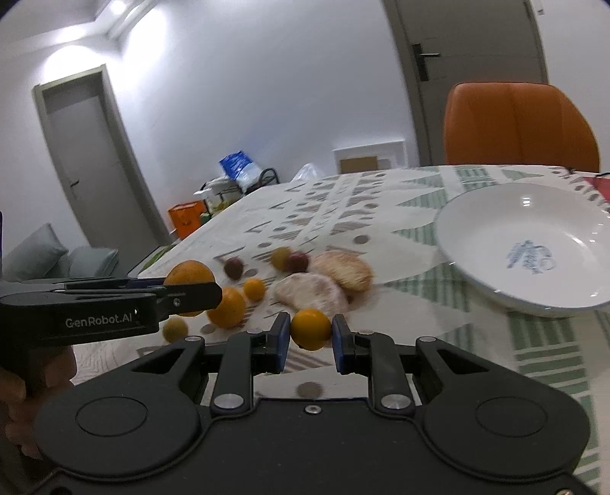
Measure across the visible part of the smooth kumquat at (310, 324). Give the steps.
Real size ≈ 2.0 cm
Endpoints: (310, 308), (310, 351)
Size in pixels = 351 - 308 = 43 px
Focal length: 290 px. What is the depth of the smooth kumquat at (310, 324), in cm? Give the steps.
Distance from the camera = focal length × real size / size in pixels = 290 × 2.0 / 43 = 13.5 cm
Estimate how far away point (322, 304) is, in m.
0.232
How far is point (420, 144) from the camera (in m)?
1.531
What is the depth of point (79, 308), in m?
0.087
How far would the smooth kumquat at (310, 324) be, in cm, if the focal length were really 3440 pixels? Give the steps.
Distance from the camera = focal length × real size / size in pixels = 3440 × 2.0 / 43 = 160.0 cm
